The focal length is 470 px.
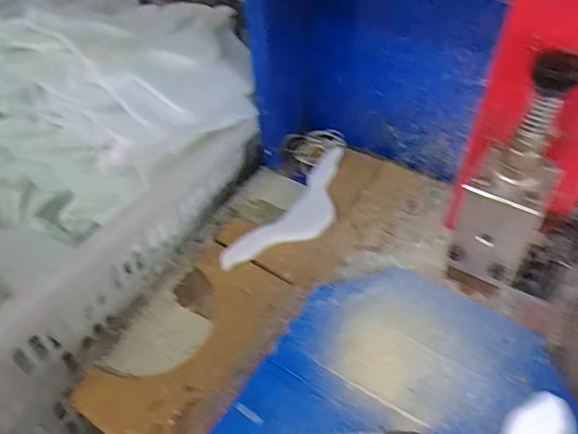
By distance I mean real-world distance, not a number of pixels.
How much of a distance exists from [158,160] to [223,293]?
17.9 cm

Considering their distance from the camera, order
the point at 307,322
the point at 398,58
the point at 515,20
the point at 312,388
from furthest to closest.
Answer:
1. the point at 398,58
2. the point at 307,322
3. the point at 312,388
4. the point at 515,20

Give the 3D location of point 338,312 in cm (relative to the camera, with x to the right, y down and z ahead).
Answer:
(5.6, 10.7, 52.3)

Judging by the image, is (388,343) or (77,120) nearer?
(388,343)

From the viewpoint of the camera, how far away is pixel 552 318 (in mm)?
506

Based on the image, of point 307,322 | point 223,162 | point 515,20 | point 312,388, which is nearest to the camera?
point 515,20

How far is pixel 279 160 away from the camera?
0.683 m

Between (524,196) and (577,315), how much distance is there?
0.364m

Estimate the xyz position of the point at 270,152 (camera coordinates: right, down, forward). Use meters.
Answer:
(-0.028, -0.094, 0.681)

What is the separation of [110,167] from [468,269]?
1.520 ft

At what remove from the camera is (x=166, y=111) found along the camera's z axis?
55.3 cm

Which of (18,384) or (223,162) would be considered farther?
(223,162)

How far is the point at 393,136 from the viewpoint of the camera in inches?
25.89

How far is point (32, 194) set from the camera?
84.2 cm

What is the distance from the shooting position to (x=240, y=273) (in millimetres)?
566

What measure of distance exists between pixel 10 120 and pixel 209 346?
473 millimetres

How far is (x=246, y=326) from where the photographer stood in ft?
1.778

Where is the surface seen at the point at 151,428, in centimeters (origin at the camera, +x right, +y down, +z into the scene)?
(-13.5, 20.8, 46.0)

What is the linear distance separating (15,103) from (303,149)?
1.411 ft

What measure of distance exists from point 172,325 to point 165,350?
29mm

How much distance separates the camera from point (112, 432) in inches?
17.73

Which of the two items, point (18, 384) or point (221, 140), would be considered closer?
point (18, 384)

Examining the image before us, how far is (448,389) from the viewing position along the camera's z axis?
463 millimetres
